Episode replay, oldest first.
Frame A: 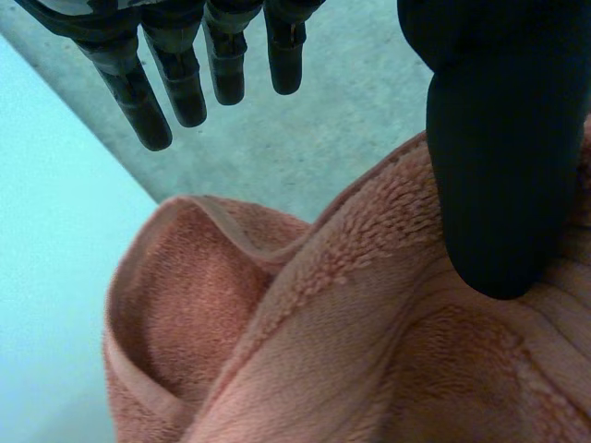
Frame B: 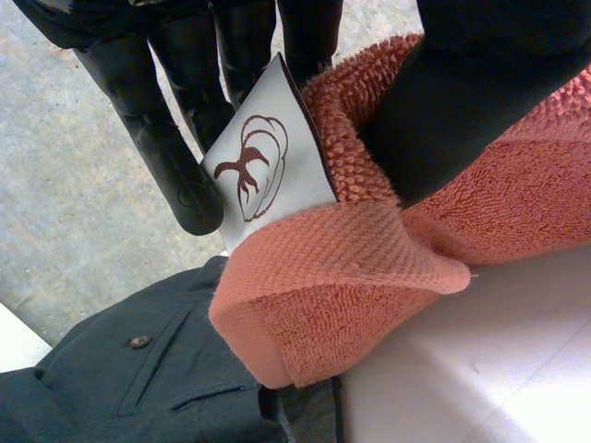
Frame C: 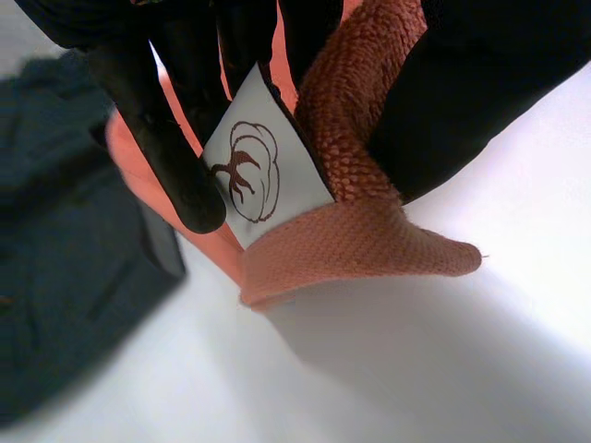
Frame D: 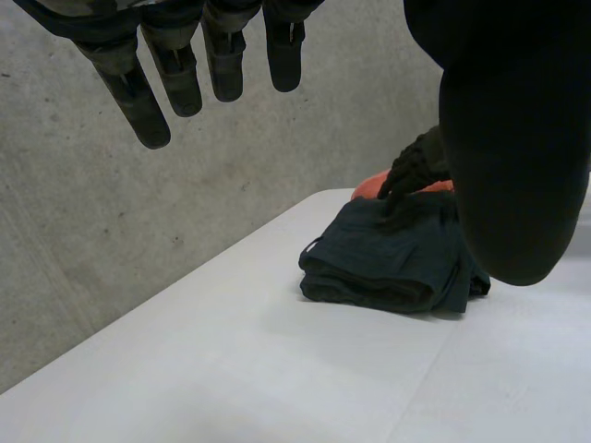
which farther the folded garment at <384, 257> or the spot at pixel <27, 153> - The spot at pixel <27, 153>.
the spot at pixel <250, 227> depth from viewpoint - 0.87 m.
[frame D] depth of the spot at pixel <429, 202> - 0.47 m.
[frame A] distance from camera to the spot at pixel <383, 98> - 0.51 m.
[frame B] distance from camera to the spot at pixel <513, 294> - 0.21 m.
